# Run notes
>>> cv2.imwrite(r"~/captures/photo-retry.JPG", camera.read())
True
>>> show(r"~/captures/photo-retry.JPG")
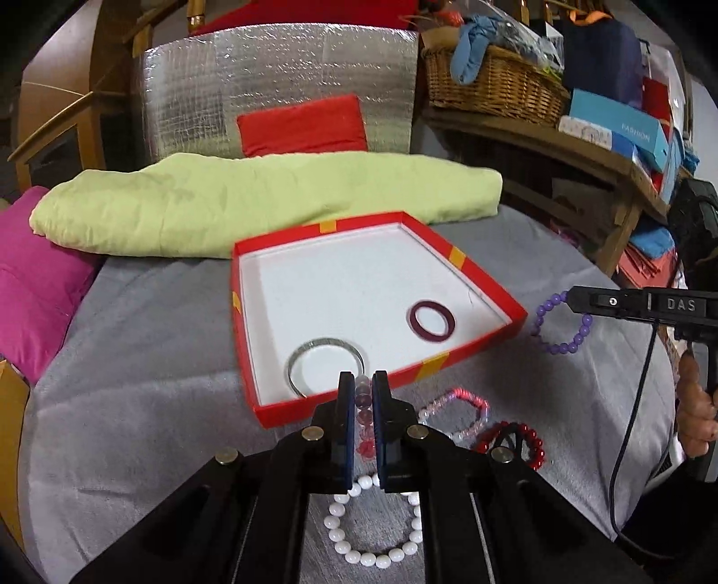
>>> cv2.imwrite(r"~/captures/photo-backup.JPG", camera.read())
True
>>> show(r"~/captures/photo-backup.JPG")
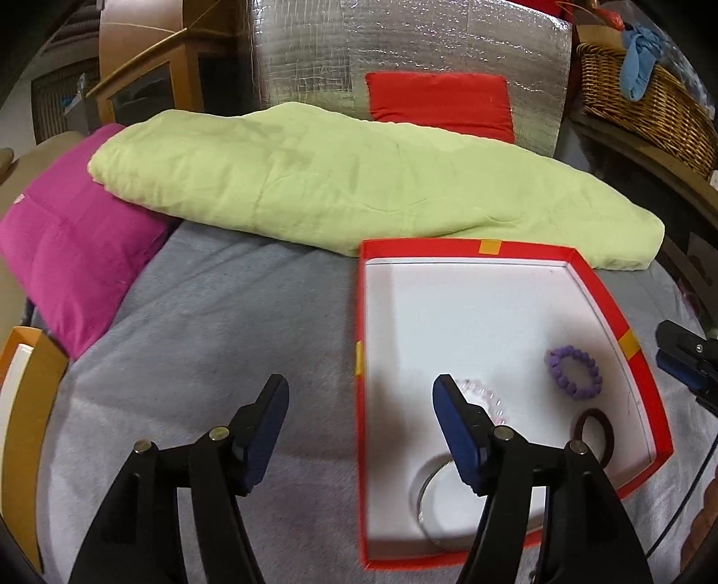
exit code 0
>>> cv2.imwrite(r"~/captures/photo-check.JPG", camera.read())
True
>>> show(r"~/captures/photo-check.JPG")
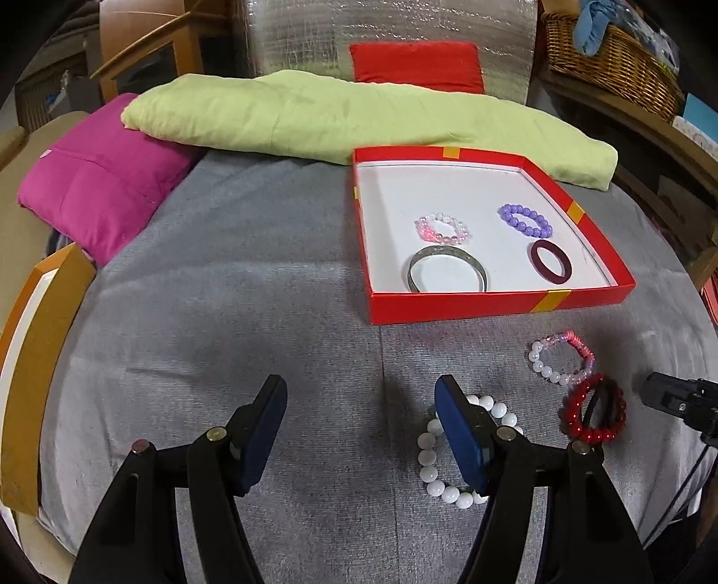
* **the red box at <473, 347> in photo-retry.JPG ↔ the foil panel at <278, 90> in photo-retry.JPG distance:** 94.3 centimeters
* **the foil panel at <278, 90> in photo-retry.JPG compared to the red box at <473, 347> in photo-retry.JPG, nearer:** the red box
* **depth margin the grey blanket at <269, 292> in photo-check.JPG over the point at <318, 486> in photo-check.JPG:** 8.4 centimeters
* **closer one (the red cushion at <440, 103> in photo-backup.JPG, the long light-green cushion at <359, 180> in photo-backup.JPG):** the long light-green cushion
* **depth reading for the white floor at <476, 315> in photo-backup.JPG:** 22.4 centimeters
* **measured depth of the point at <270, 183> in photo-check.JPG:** 32.0 centimeters
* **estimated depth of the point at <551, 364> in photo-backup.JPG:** 18.2 centimeters
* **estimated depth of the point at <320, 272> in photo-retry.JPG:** 32.6 centimeters
